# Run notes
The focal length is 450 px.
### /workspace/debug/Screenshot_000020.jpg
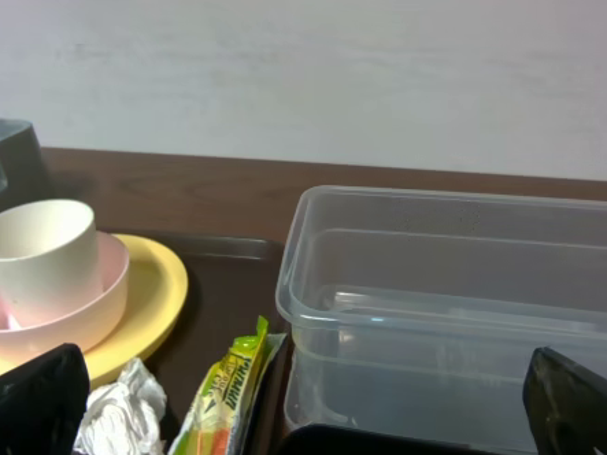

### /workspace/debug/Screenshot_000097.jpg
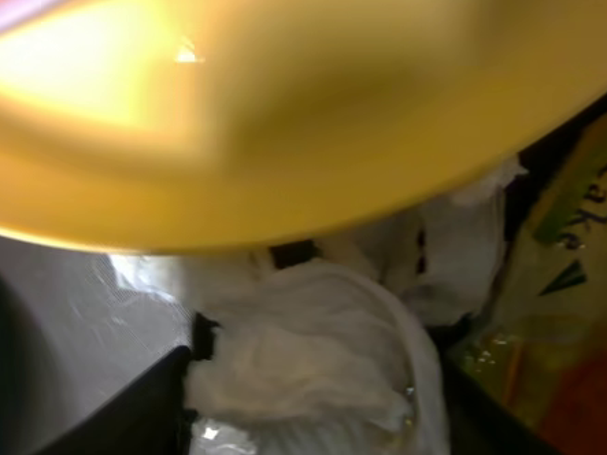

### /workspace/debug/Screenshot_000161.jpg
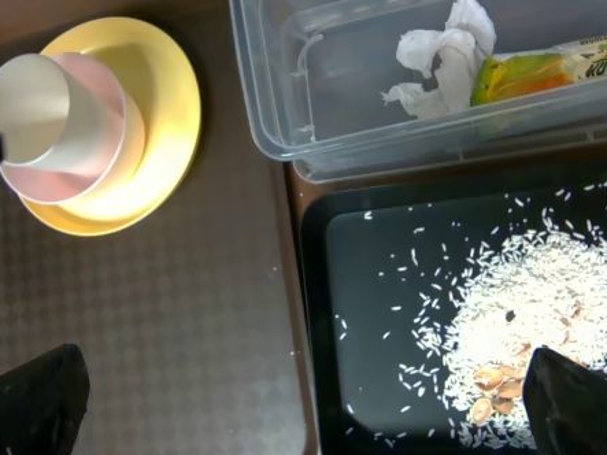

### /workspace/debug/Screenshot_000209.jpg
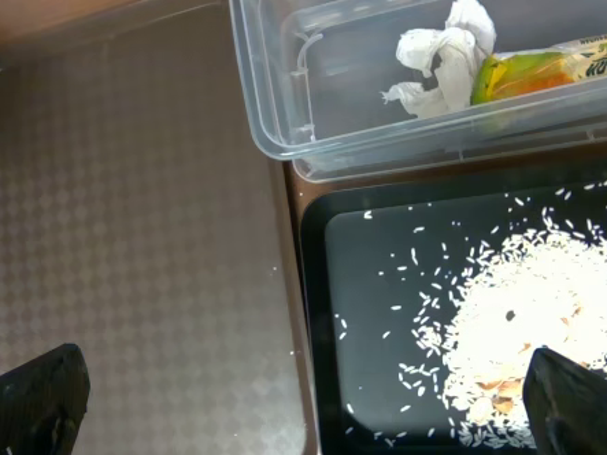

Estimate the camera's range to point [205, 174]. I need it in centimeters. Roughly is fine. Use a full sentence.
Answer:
As far as I can tell, point [205, 174] is 36cm from the camera.
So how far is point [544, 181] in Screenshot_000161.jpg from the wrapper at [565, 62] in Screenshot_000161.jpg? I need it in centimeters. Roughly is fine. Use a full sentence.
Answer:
Taking depth into account, point [544, 181] in Screenshot_000161.jpg and the wrapper at [565, 62] in Screenshot_000161.jpg are 8cm apart.
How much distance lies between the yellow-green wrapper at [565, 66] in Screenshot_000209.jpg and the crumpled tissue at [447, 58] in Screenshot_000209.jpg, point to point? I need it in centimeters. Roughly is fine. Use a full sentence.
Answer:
Measured in 3D, the distance from the yellow-green wrapper at [565, 66] in Screenshot_000209.jpg to the crumpled tissue at [447, 58] in Screenshot_000209.jpg is 7cm.
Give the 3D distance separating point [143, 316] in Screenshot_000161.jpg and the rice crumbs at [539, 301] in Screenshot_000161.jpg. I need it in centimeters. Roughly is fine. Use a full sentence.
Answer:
From point [143, 316] in Screenshot_000161.jpg to the rice crumbs at [539, 301] in Screenshot_000161.jpg it is 29cm.
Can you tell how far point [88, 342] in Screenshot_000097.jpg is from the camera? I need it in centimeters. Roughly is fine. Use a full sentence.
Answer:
Point [88, 342] in Screenshot_000097.jpg lies at roughly 10cm from the camera.
